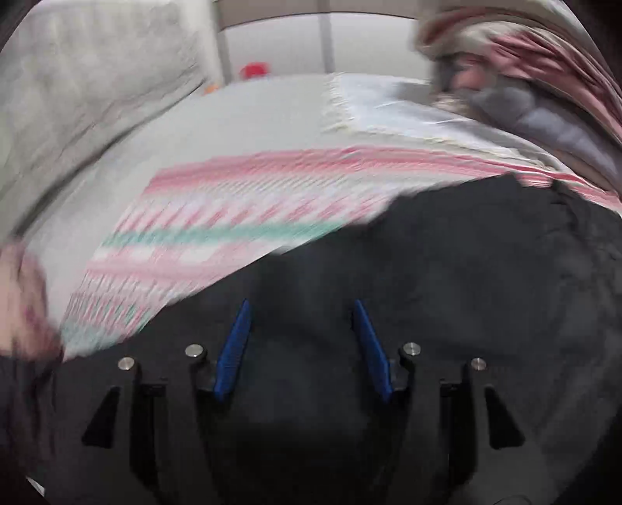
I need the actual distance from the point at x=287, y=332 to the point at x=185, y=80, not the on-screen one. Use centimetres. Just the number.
105.0
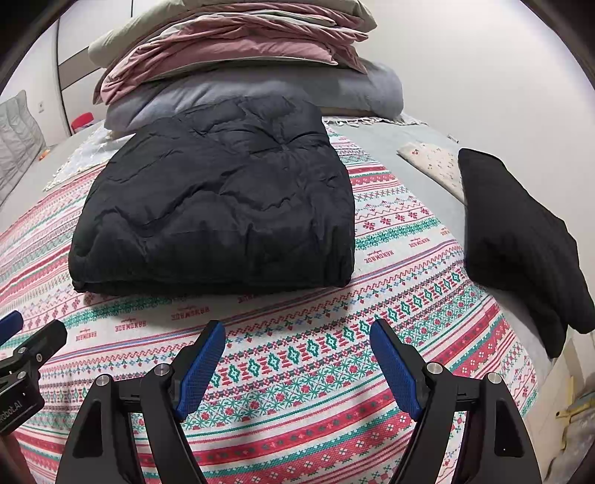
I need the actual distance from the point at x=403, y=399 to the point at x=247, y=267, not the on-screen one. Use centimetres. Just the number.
12.3
